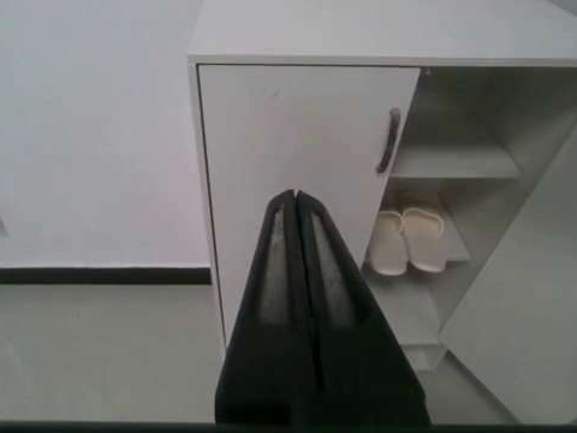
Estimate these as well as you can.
<question>quick check: the point at (509, 81) or the point at (253, 206) closer to cam? Reply in plain English.</question>
<answer>Should be the point at (253, 206).</answer>
<question>Checking: how far is the point at (499, 296) from the point at (451, 372)? Reply in plain English.</question>
<answer>roughly 0.353 m</answer>
<question>How far away from the viewer does the point at (397, 108) sit? Reply in plain English.</question>
<answer>Somewhere near 0.435 m.</answer>
<question>In terms of distance from the camera, by what margin does the point at (451, 372) exceed the point at (232, 64)? Reply in plain English.</question>
<answer>Around 0.556 m deeper.</answer>
<question>Depth reading at the point at (499, 296)? Reply in plain English.</question>
<answer>Approximately 0.672 m.</answer>
<question>What is the true 3D distance from the point at (232, 64) to the point at (397, 108)? Reply in plain English.</question>
<answer>Roughly 0.182 m in a straight line.</answer>
<question>Estimate depth: the point at (77, 365). Reply in plain English.</question>
<answer>Estimated at 0.866 m.</answer>
<question>Estimate, in the real 3D scene, the distance from the point at (253, 206) to the point at (509, 81). Reply in plain English.</question>
<answer>About 0.455 m, straight-line.</answer>
